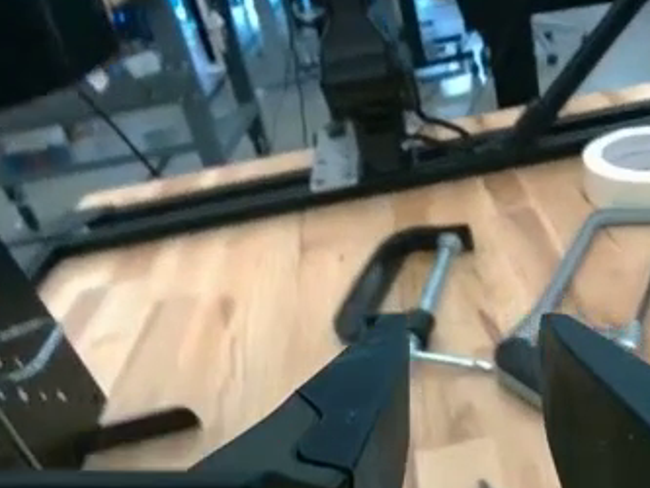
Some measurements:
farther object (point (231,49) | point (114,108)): point (231,49)
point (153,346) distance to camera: 539 millimeters
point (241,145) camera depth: 2673 millimeters
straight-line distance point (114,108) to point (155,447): 1911 millimeters
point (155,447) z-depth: 433 millimeters
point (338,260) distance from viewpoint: 582 millimeters
